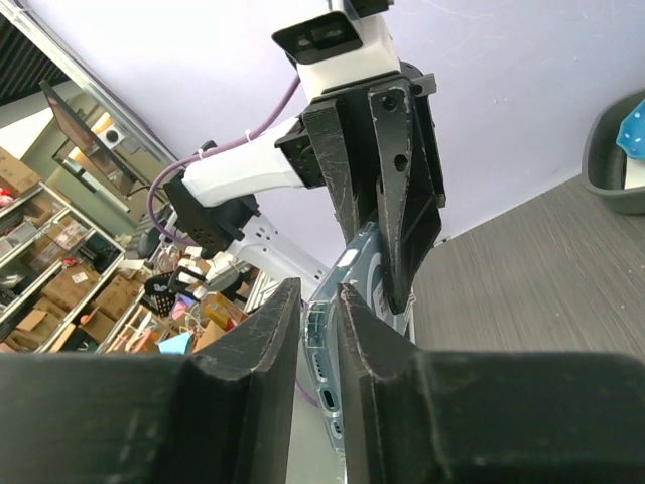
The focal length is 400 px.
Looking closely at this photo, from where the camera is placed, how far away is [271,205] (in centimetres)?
89.8

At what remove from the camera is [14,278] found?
3212 millimetres

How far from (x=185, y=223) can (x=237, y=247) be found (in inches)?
2.93

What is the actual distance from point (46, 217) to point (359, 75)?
4.186 meters

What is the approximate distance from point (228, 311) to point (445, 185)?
62.1 centimetres

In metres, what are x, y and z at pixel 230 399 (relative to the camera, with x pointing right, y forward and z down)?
(-0.011, 0.047, 0.019)

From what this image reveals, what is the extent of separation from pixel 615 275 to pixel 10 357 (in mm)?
626

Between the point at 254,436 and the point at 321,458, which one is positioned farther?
the point at 321,458

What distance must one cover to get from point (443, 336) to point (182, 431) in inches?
25.11

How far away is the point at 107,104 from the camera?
0.778m

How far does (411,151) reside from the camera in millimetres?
223

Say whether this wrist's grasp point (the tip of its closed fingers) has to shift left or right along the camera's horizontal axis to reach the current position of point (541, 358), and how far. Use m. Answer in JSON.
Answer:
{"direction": "right", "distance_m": 0.022}

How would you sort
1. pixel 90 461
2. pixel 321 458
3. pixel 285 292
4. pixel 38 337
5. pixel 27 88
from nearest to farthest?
pixel 90 461
pixel 285 292
pixel 321 458
pixel 38 337
pixel 27 88

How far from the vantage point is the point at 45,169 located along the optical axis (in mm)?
3805

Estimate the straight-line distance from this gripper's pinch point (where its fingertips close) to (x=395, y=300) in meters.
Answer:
0.076

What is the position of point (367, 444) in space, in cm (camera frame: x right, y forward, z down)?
(0.7, 6.1, 3.2)

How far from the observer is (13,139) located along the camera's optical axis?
138.97 inches

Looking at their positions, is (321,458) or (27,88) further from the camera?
(27,88)

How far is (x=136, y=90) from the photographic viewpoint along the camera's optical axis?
0.773m

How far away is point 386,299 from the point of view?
0.216 meters

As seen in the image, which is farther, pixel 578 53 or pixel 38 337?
pixel 38 337

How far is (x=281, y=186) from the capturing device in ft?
1.369

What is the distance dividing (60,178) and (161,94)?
3.877 meters

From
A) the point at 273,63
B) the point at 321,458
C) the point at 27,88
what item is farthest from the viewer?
the point at 27,88

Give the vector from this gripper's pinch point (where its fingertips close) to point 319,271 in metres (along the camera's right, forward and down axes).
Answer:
(-0.003, 0.442, 0.027)

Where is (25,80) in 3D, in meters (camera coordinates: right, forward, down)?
(-2.771, 3.627, -1.498)

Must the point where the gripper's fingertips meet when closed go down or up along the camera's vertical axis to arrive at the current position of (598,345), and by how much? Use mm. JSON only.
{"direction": "down", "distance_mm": 105}
